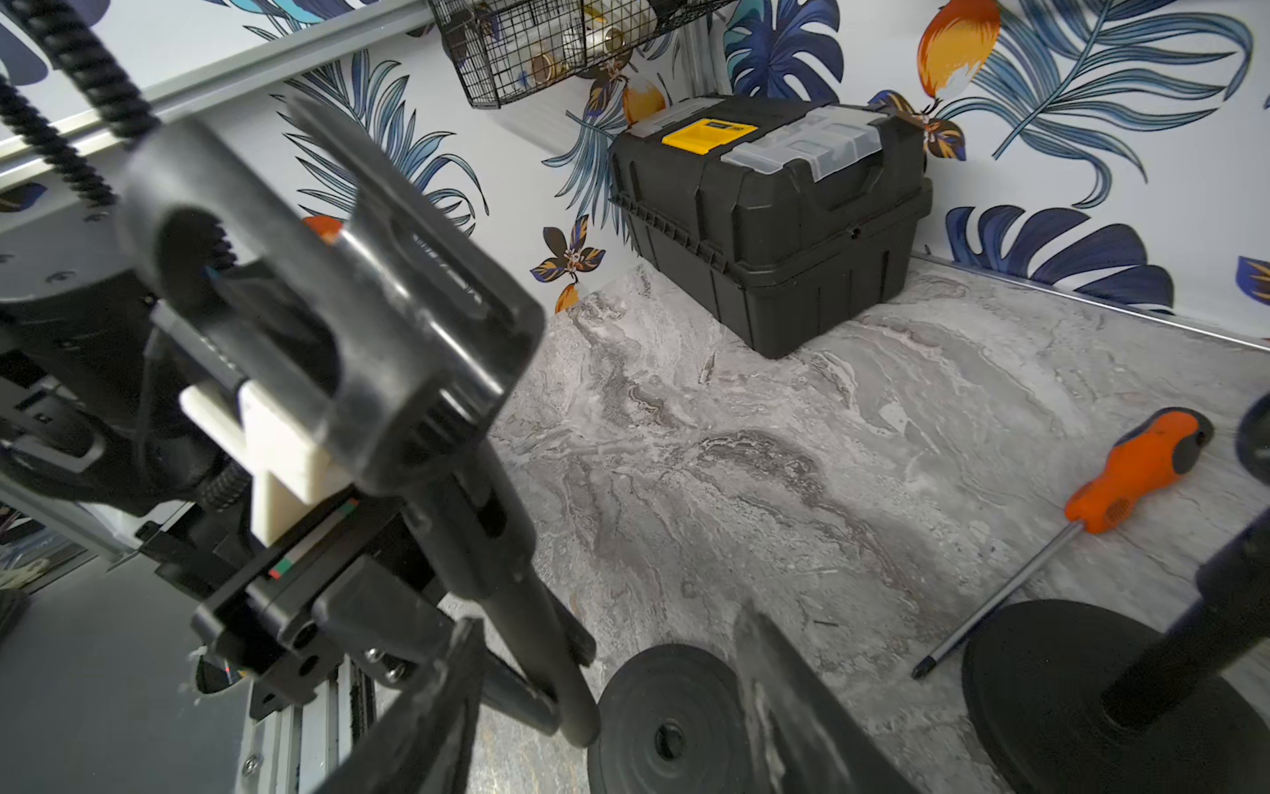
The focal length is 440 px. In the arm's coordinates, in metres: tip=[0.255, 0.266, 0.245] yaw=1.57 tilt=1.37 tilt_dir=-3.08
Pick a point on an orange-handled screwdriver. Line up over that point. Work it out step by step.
Orange-handled screwdriver: pixel (1131, 478)
Going straight down, the gripper lands: below the picture
Error right in the picture: about 0.288 m
Error up in the picture: about 0.152 m
Picture right, in the arm's axes = (cos(yaw), sin(yaw)) = (cos(1.57), sin(1.57)) = (0.001, 1.000)
Picture up, in the arm's axes = (-sin(yaw), cos(yaw)) = (-1.000, 0.001)
Move = error right * picture right + error up * picture up = 0.288 * (0.001, 1.000) + 0.152 * (-1.000, 0.001) = (-0.152, 0.288) m
New position = tip + move = (0.255, 0.266) + (-0.152, 0.288) = (0.103, 0.554) m
Length of the move = sqrt((-0.152)^2 + 0.288^2) = 0.326 m
Lined up to begin with (within 0.02 m)? 0.326 >= 0.02, so no
